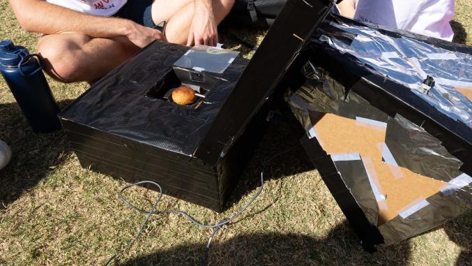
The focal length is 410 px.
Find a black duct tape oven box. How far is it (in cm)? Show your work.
Location: (160, 124)
Edge pixels: (61, 116), (260, 127)
Span in the image = √((260 - 61)² + (127 - 116)²) = 199 px
Actual span ≈ 41.5 cm
Distance = focal length × actual span / span in the image = 410 × 41.5 / 199 = 85.5 cm
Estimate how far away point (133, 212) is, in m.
0.890
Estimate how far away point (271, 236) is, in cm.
86.5
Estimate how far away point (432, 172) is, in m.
0.693
